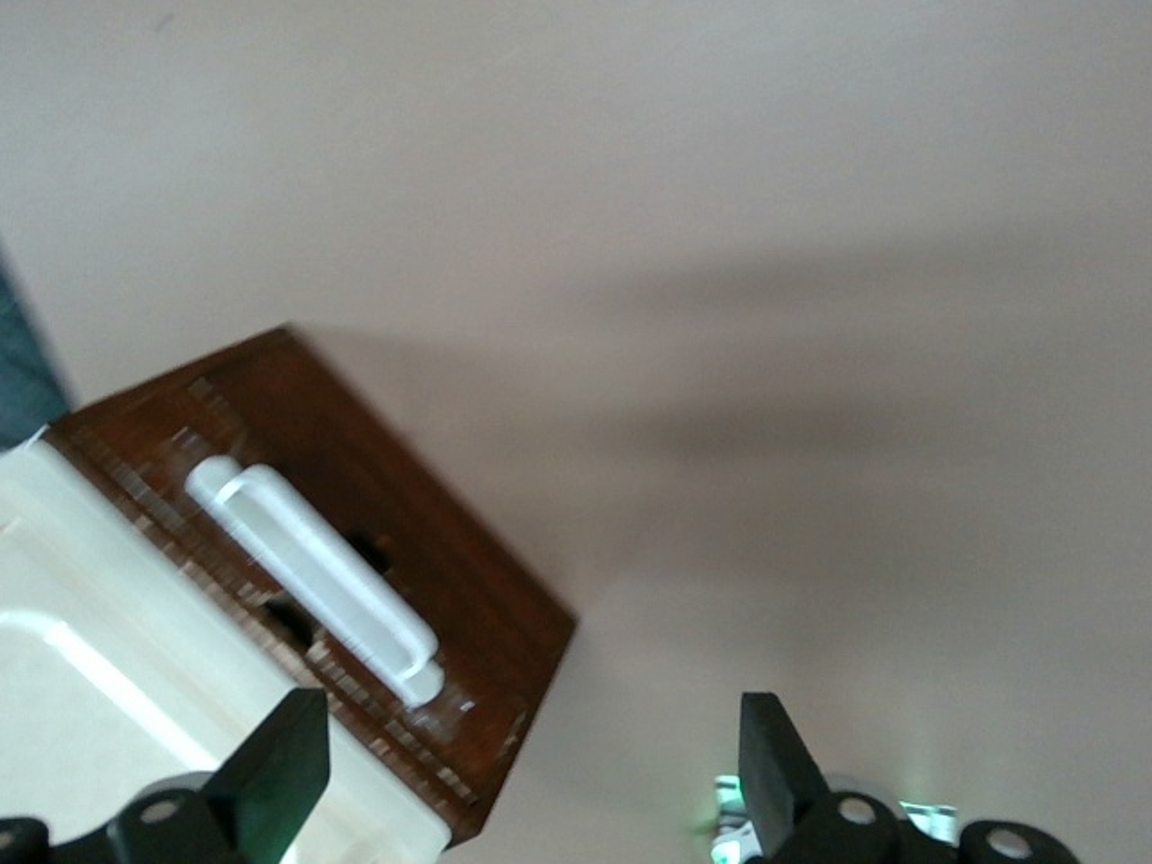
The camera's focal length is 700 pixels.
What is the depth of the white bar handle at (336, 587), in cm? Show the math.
Physical span ≈ 20.8 cm
Endpoints: (209, 460), (440, 690)
Apparent span = √((440 − 209)² + (690 − 460)²) = 326 px
Distance from the camera = focal length × physical span / apparent span = 700 × 20.8 / 326 = 44.7 cm
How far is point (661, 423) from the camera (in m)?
0.51
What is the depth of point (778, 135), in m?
0.40
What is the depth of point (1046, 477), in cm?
44.6
